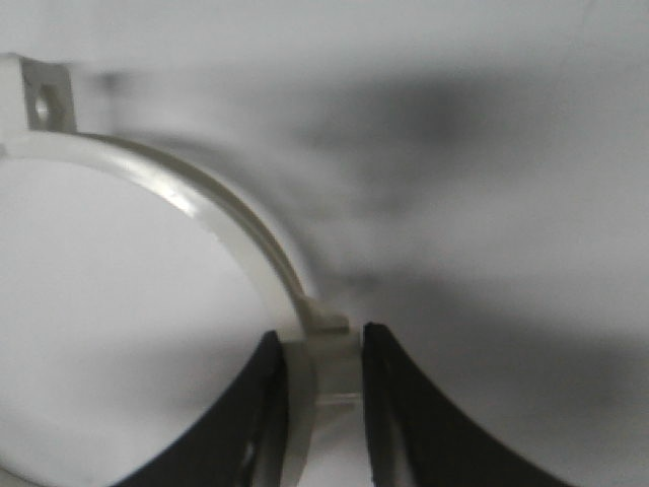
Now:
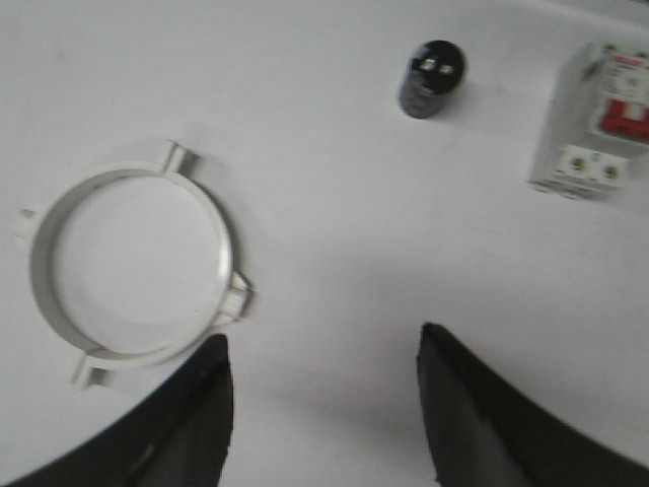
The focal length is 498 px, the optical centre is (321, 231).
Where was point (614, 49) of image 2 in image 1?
out of view
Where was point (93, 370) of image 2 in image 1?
out of view
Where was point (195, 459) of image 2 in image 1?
on the gripper
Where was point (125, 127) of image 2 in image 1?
out of view
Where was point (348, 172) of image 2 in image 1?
out of view
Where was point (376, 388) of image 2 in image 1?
[628, 403]
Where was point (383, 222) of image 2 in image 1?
[555, 72]
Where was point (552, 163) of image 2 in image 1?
out of view
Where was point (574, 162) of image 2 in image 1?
out of view
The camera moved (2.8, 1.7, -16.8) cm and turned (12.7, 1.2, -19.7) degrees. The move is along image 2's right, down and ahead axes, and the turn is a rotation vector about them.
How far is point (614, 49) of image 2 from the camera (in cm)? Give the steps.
In image 1: out of view, so can't triangulate
Estimated depth ≈ 25.1 cm
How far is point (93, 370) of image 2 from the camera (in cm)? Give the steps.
In image 1: out of view, so can't triangulate
Estimated depth ≈ 29.7 cm
